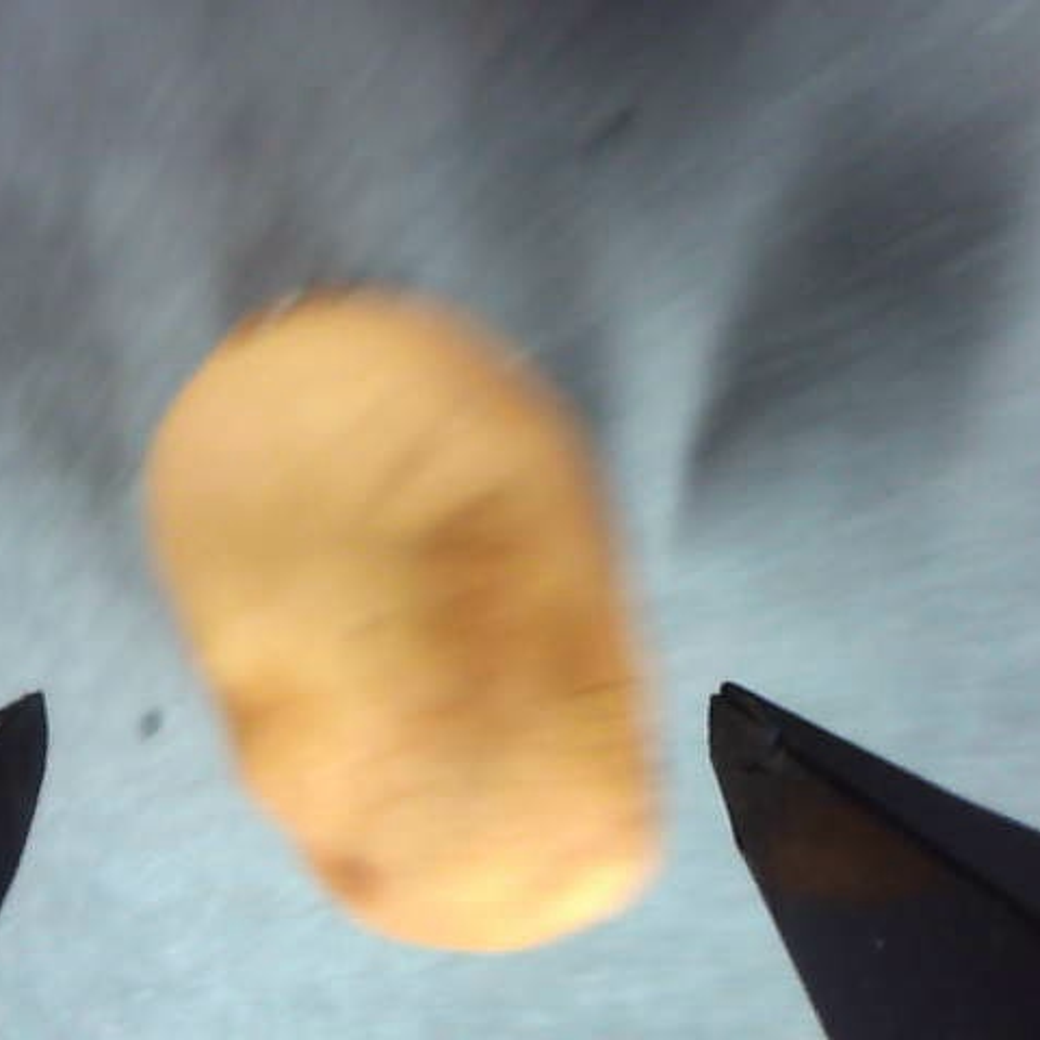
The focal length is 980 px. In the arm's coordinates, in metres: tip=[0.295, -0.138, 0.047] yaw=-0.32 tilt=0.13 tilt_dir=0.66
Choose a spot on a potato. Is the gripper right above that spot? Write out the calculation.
Potato: at (382, 540)
Going straight down, the gripper lands at: (382, 720)
Offset right in the image ≈ -0.001 m
Offset up in the image ≈ 0.029 m
Image right, in the arm's axes = (cos(yaw), sin(yaw)) = (cos(-0.32), sin(-0.32)) = (0.949, -0.315)
Image up, in the arm's axes = (-sin(yaw), cos(yaw)) = (0.315, 0.949)
Move = offset right · image right + offset up · image up = -0.001 · (0.949, -0.315) + 0.029 · (0.315, 0.949) = (0.008, 0.028) m
Target = tip + move = (0.295, -0.138) + (0.008, 0.028) = (0.303, -0.110) m
Distance to move = √(0.008² + 0.028²) = 0.029 m
Lined up (within 0.02 m)? 0.029 ≥ 0.02, so no
